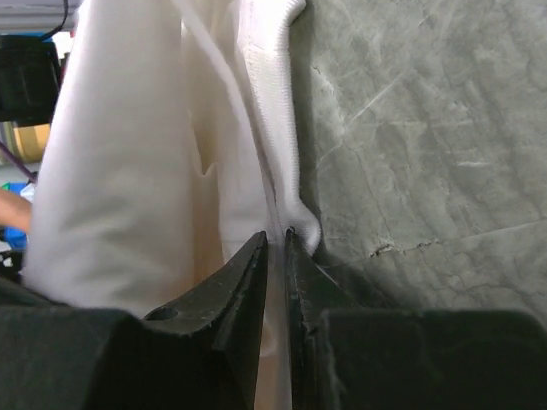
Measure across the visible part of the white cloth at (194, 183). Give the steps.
Physical size ~ 8.3 cm
Edge pixels: (42, 162), (299, 199)
Apparent size = sqrt((299 - 42)**2 + (199 - 162)**2) = 260 px
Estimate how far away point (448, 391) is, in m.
0.030
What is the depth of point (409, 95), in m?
0.087
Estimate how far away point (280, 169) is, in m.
0.136
